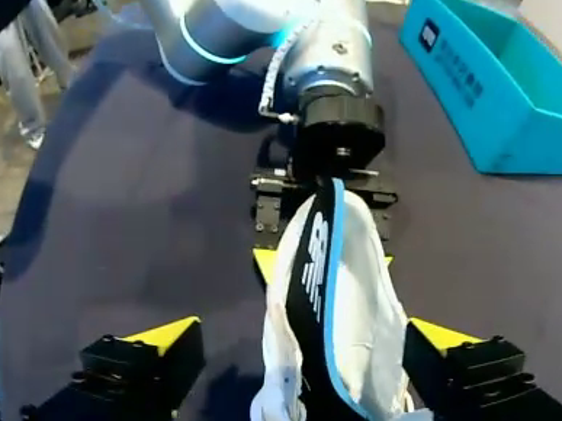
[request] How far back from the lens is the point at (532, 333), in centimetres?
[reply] 25.7 centimetres.
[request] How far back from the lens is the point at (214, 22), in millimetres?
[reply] 260 millimetres.
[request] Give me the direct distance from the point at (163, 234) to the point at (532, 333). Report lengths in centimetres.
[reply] 44.7 centimetres.
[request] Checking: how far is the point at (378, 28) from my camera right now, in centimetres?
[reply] 55.8 centimetres.
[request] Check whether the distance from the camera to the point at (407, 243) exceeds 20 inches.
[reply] No.
